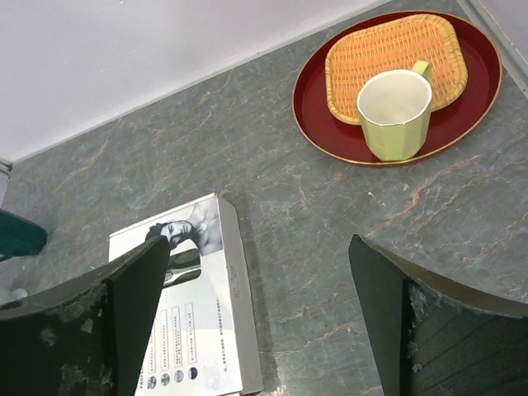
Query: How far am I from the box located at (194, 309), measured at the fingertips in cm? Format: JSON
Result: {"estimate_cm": 31.2}
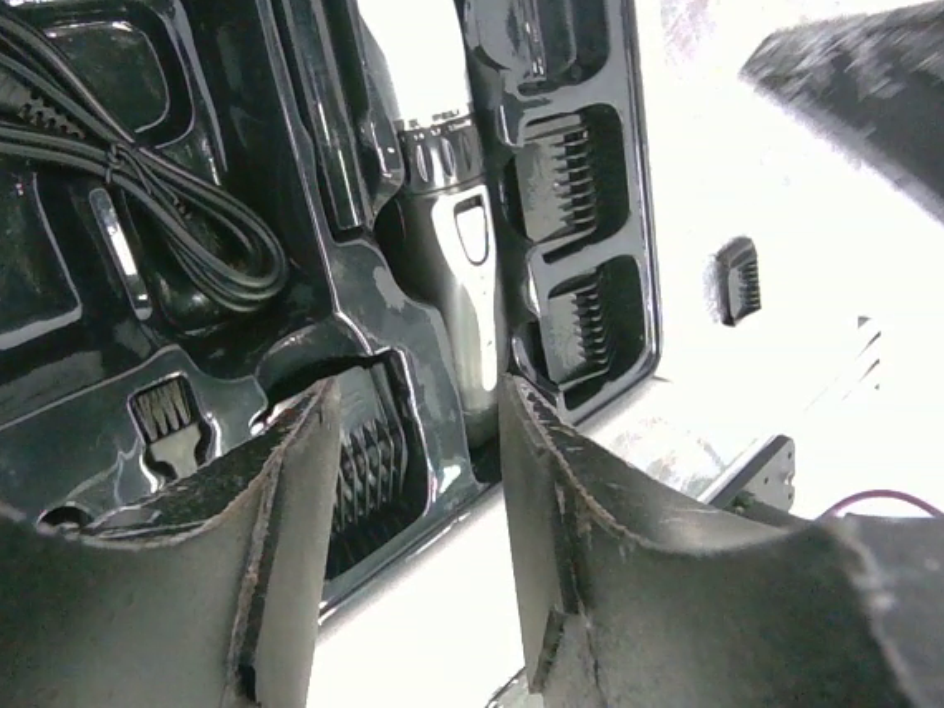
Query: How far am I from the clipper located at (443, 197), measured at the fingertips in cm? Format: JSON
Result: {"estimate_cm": 7.9}
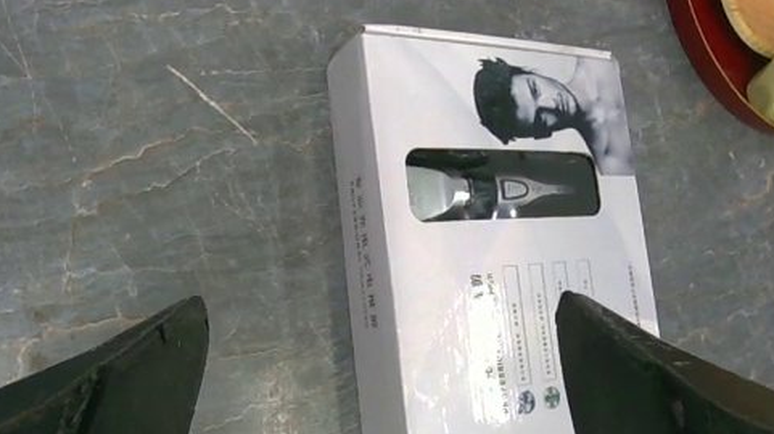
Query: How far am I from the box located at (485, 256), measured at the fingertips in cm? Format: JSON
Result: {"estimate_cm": 24.3}
